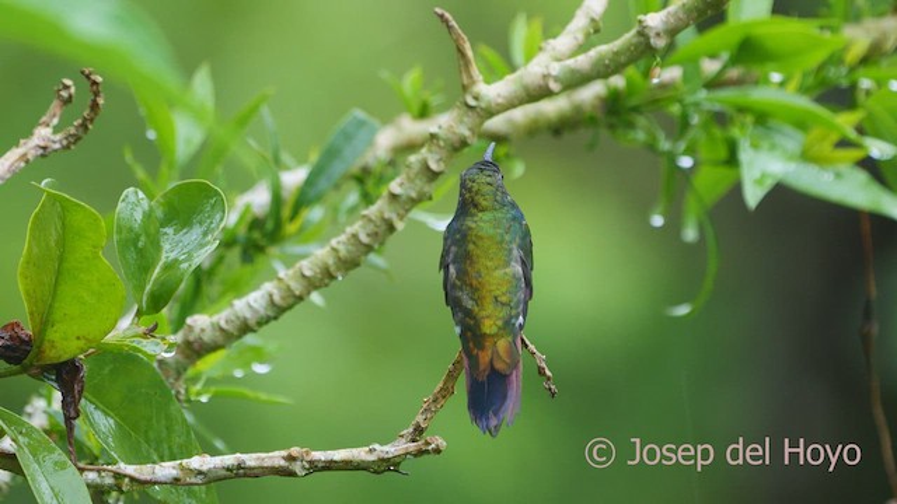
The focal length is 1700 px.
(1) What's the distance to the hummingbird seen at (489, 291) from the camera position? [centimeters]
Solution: The hummingbird seen at (489, 291) sits about 47.3 cm away.
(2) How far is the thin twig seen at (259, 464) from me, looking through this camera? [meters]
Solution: Roughly 0.499 m from the viewpoint.
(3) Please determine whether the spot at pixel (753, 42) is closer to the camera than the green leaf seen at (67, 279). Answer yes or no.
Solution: no
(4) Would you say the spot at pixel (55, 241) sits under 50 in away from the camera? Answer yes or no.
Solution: yes
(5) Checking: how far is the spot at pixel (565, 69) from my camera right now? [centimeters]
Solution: That's 61.6 cm.
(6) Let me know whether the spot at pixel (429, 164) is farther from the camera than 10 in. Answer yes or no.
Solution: yes
